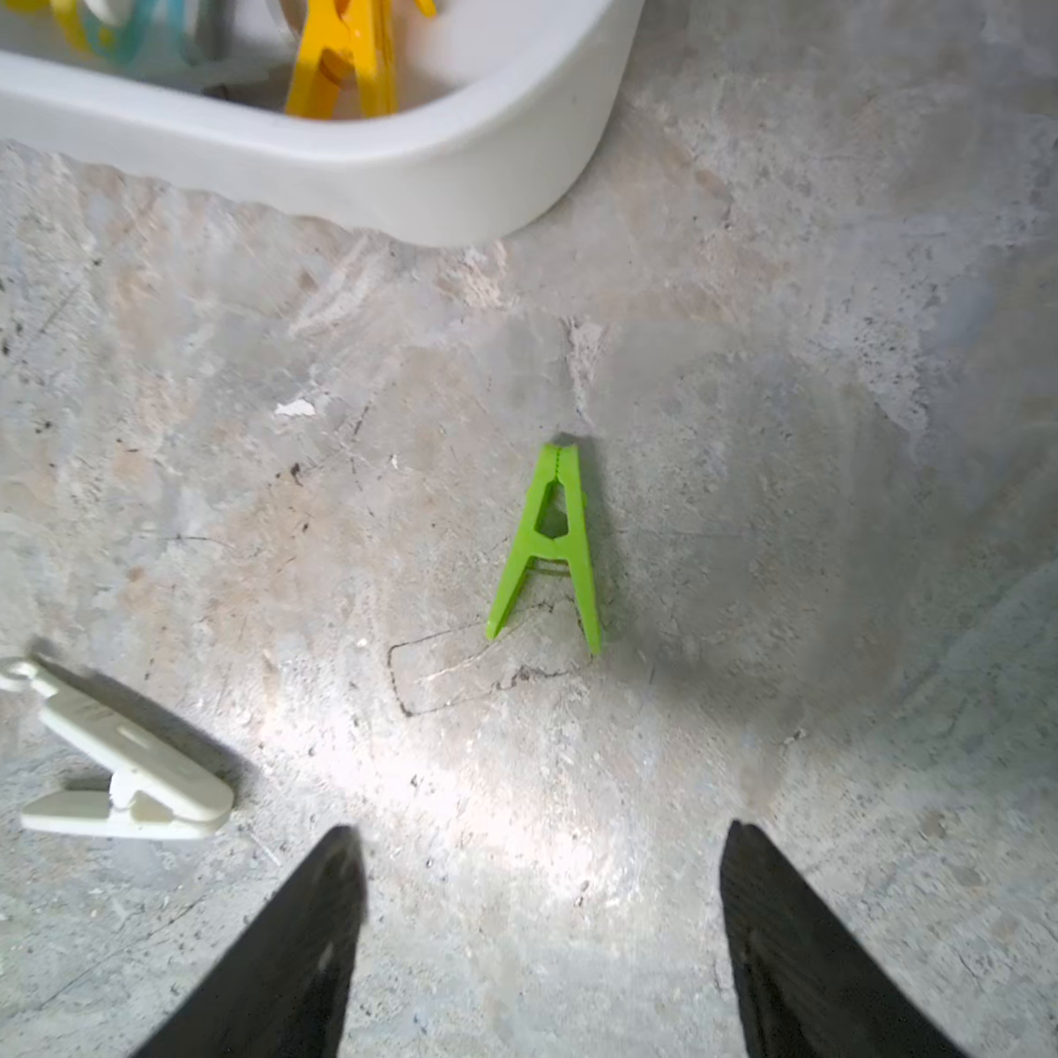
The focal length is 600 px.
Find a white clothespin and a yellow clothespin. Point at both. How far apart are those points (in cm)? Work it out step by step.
White clothespin: pixel (165, 802), depth ≈ 15.6 cm
Yellow clothespin: pixel (324, 53), depth ≈ 14.7 cm
Offset in the image plane ≈ 18.2 cm
Depth offset = 15.6 - 14.7 = 0.9 cm
Total distance = √(offset in the image plane² + depth offset²) = √(18.2² + 0.9²) = 18.2 cm
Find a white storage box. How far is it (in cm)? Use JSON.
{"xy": [441, 174], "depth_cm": 10.5}
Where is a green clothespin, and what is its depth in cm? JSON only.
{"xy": [558, 460], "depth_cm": 15.0}
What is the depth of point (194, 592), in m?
0.170
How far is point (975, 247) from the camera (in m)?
0.143
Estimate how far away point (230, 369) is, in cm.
16.7
